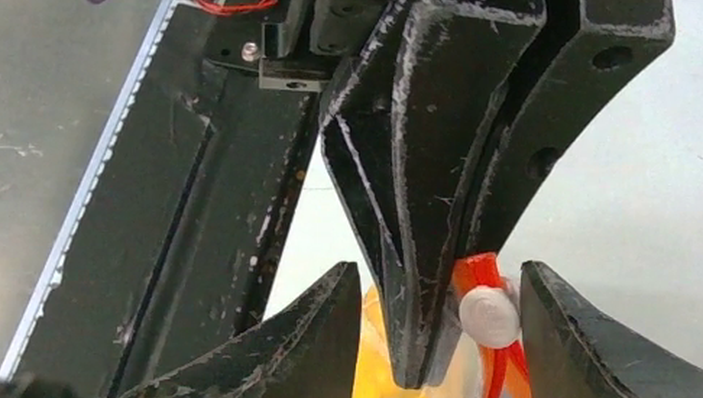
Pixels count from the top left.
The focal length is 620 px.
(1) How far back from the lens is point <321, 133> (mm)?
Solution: 185 mm
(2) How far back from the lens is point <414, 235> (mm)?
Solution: 144 mm
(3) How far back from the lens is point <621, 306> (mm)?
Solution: 394 mm
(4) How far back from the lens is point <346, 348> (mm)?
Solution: 124 mm
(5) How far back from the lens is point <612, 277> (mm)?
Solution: 402 mm
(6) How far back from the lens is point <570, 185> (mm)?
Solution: 428 mm
